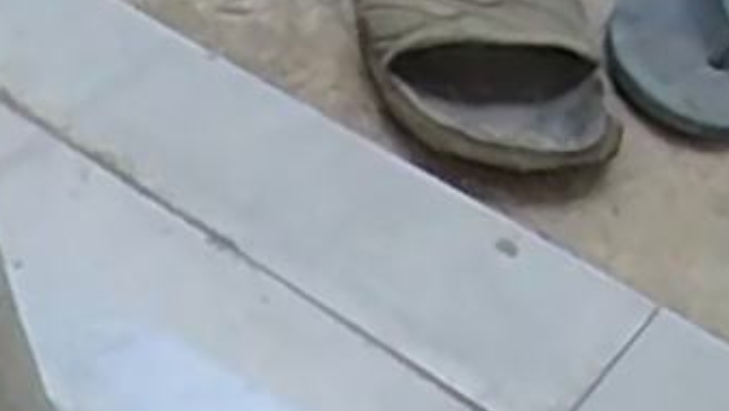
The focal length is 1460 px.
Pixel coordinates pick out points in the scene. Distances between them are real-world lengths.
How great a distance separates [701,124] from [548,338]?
0.19m

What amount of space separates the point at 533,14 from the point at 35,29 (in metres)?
0.23

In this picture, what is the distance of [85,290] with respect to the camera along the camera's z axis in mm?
562

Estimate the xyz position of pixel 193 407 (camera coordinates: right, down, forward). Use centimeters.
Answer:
(-6.1, 7.2, 52.3)

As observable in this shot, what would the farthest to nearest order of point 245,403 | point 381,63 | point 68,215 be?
point 381,63 > point 68,215 > point 245,403

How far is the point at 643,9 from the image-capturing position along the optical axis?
0.76 m

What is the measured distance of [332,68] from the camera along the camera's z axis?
0.72m

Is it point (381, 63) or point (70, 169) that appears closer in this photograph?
point (70, 169)

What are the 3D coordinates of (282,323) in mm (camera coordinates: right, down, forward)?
(-31, 45, 556)

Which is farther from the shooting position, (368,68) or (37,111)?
(368,68)

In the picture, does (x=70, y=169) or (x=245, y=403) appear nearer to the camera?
(x=245, y=403)

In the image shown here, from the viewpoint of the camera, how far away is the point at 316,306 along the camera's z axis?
1.841 ft

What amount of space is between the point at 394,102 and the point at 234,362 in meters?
0.18

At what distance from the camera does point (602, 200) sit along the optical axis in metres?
0.66

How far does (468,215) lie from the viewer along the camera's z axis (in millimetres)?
594

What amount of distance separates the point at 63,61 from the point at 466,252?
7.99 inches

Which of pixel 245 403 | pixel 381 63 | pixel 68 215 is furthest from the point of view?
pixel 381 63

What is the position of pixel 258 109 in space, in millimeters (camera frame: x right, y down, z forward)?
(-46, -42, 639)

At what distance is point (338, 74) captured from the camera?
2.354ft

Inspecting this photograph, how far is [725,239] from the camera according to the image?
65.4 cm

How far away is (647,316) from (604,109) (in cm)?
16.0

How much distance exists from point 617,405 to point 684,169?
0.18 meters

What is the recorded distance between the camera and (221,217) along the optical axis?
0.59 m
